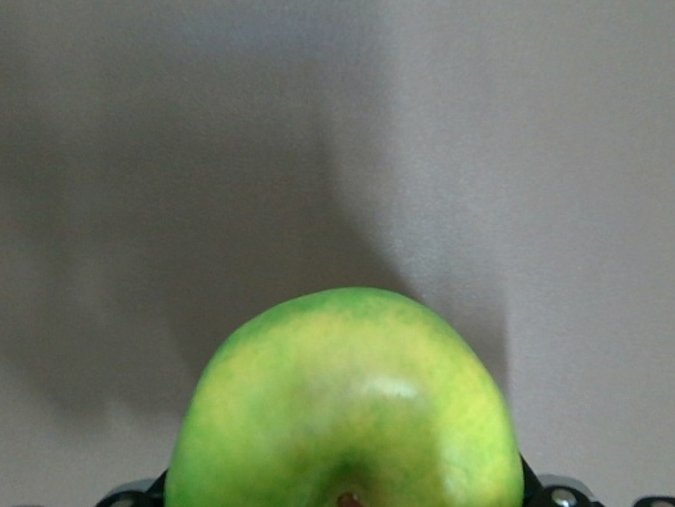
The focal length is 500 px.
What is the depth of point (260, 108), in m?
0.15
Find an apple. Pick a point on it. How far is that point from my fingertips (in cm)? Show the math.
Where the fingertips would meet: pixel (354, 439), depth: about 16.4 cm
Apple: pixel (349, 436), depth: about 9.4 cm
Ahead = object depth - fingertip depth = 9.4 - 16.4 = -7.0 cm
Right of the fingertips: about 0.4 cm
Down from the fingertips: about -2.6 cm
Total distance = sqrt(ahead^2 + right^2 + down^2) = sqrt((-7.0)^2 + 0.4^2 + (-2.6)^2) = 7.5 cm
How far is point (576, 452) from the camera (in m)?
0.17
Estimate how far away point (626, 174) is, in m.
0.17
